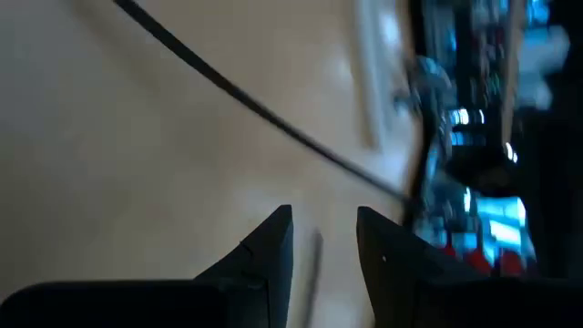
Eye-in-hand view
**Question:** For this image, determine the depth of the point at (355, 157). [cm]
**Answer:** 27.3 cm.

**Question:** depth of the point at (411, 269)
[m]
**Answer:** 0.061 m.

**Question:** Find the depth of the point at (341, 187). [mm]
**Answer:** 248 mm.

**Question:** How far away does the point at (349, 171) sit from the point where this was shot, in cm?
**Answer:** 26.1 cm.

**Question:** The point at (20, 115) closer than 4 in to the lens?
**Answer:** Yes.

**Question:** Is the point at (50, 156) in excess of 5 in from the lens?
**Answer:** No.

